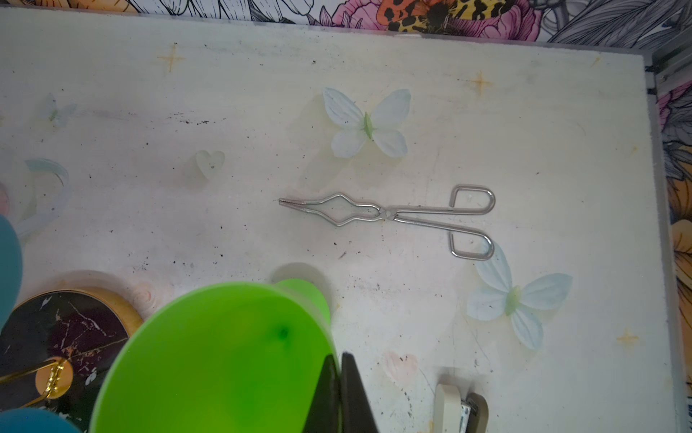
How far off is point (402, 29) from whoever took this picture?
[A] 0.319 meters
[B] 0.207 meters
[A] 0.319 meters
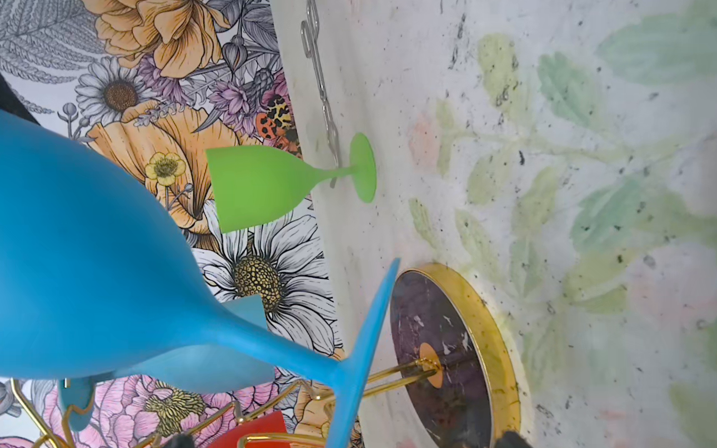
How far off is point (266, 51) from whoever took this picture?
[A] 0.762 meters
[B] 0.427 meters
[A] 0.762 meters
